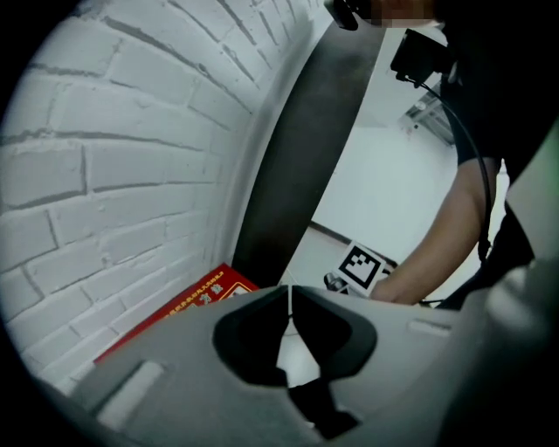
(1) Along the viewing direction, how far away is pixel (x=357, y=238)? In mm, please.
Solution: That's 2509 millimeters.
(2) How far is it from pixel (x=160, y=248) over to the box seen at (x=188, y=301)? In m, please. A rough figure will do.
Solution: Looks like 0.11 meters.
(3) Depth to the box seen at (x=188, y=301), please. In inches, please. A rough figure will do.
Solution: Estimated at 7 inches.
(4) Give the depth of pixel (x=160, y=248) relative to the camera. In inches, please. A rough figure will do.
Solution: Looks like 8 inches.
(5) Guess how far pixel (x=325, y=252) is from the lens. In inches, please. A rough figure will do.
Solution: I'd estimate 78 inches.
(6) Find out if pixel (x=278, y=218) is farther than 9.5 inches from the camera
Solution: yes
